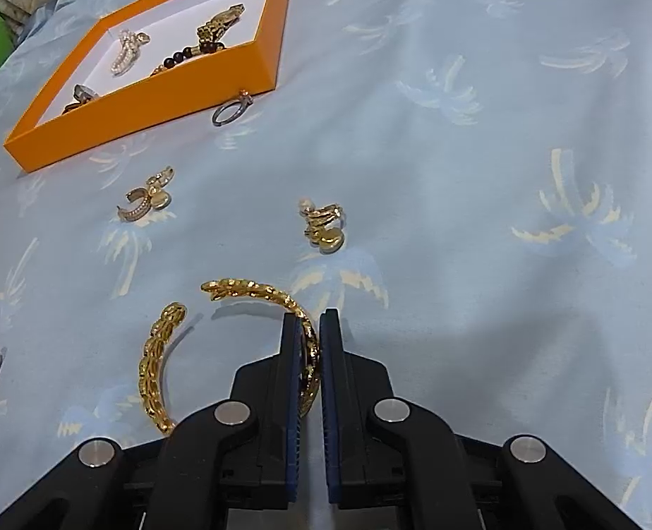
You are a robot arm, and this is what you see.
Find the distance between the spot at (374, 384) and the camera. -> 4 inches
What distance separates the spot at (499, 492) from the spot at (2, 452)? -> 7 inches
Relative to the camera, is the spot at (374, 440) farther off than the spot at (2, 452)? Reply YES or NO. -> NO
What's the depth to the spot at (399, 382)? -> 5 inches
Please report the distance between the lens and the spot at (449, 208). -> 6 inches
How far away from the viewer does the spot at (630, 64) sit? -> 6 inches
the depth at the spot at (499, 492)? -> 3 inches
